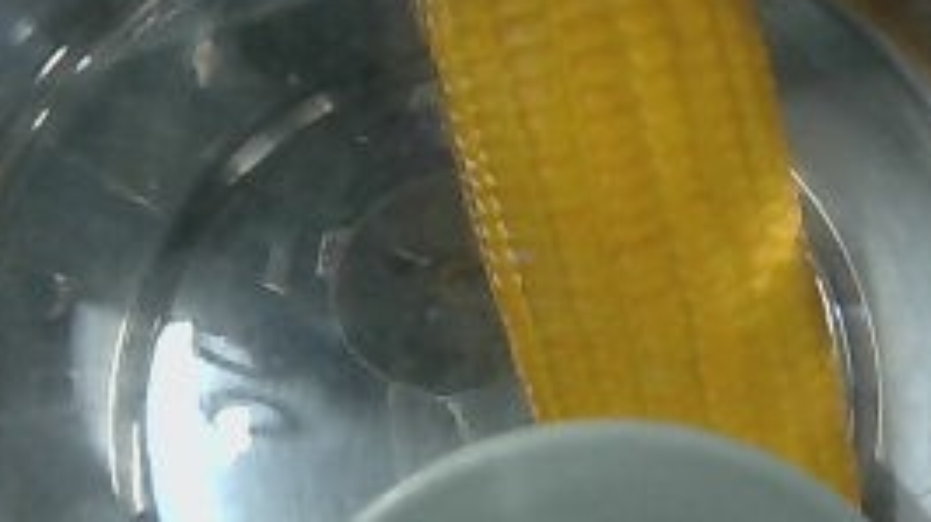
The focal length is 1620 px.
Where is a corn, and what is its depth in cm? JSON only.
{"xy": [593, 29], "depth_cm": 22.4}
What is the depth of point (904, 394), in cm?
27.8
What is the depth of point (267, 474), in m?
0.268
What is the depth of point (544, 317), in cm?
23.8
